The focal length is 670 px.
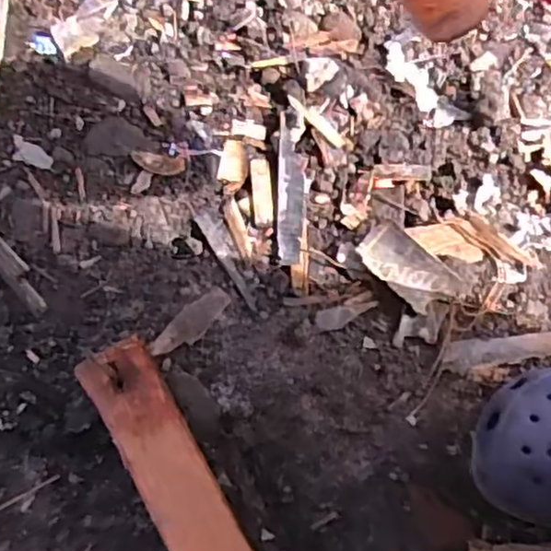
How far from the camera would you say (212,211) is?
1.714 feet

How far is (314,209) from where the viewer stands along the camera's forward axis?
0.543m

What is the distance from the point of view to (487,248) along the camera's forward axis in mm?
554

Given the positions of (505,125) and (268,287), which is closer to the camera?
(268,287)

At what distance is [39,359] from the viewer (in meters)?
0.444

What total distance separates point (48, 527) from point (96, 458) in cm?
4.8

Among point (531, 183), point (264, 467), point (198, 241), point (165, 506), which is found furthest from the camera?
point (531, 183)

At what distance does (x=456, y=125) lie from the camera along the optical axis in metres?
0.580

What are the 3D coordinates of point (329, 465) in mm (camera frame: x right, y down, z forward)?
(37, 132, 473)

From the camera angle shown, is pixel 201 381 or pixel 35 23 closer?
pixel 201 381

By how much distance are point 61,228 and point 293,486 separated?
0.812ft

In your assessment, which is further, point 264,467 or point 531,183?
point 531,183

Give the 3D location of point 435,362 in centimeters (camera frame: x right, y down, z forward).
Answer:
(12.2, 6.6, 51.8)

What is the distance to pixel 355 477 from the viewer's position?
18.63 inches

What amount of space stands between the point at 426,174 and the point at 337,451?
9.55 inches

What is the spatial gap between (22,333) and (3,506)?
0.111 metres

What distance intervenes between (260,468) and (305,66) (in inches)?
12.93

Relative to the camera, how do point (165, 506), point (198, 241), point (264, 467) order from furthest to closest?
point (198, 241), point (264, 467), point (165, 506)

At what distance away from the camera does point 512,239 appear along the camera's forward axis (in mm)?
562

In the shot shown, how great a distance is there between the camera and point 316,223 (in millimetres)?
541

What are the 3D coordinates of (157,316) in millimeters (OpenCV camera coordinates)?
(-86, 30, 482)

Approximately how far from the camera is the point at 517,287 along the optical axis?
1.812 feet

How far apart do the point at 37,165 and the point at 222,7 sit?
0.217m
